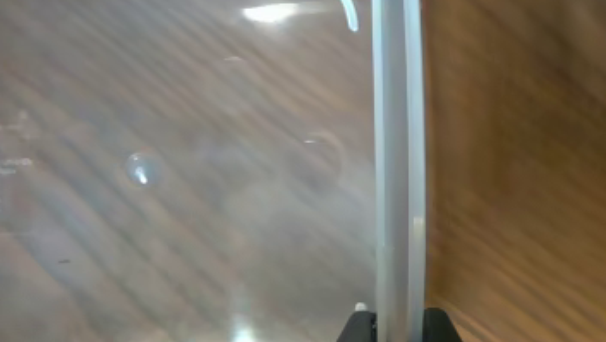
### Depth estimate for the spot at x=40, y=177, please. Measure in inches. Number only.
9.1

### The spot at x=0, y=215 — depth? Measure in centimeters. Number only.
23.2

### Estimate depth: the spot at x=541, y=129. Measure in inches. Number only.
8.1

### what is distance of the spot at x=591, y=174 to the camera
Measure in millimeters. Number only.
202

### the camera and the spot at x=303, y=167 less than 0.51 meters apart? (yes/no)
yes

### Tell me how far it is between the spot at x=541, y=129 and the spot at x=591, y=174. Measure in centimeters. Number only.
2.6

